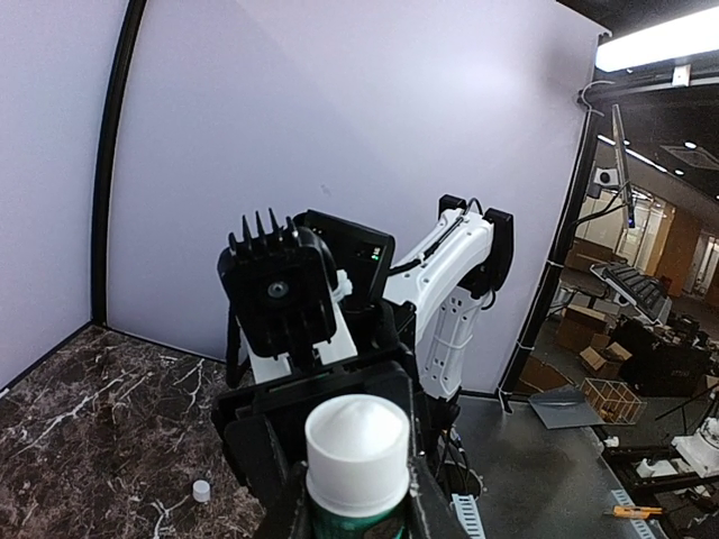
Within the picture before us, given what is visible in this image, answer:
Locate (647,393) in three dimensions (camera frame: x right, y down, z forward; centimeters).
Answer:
(263.4, 108.3, 259.3)

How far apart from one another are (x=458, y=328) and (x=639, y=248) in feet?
15.016

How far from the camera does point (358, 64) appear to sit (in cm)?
66.9

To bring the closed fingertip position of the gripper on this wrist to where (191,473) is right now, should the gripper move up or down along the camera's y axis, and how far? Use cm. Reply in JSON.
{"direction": "down", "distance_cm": 24.3}

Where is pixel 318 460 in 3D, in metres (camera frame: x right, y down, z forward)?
(-0.006, 0.038, 0.070)

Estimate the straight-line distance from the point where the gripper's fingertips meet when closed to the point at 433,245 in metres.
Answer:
0.324

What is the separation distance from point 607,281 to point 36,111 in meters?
1.094

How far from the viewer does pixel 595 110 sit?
650mm

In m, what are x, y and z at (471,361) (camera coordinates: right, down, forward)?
(0.280, 0.208, 0.849)

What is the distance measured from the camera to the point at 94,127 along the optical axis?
26.02 inches

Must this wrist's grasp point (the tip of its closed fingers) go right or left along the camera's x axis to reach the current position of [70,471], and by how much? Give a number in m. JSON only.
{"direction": "left", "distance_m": 0.400}

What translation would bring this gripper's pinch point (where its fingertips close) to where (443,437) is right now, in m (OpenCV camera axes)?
(0.174, 0.261, 0.581)

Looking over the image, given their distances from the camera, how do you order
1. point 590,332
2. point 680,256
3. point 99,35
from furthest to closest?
point 680,256 → point 590,332 → point 99,35

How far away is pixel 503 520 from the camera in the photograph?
1.629 feet

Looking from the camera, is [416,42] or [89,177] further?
[89,177]

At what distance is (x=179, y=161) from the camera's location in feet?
2.400

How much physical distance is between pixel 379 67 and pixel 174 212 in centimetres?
51.5

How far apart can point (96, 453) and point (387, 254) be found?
0.529 meters

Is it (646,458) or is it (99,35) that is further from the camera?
(646,458)

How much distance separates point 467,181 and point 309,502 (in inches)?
28.82

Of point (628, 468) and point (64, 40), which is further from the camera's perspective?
point (628, 468)

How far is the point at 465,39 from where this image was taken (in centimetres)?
64.3

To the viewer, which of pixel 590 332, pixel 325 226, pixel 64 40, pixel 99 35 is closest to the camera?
pixel 325 226

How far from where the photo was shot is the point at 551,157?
0.703 meters

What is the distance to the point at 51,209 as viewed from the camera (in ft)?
1.932

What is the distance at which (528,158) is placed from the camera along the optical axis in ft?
2.322

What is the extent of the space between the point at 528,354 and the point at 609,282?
0.888ft
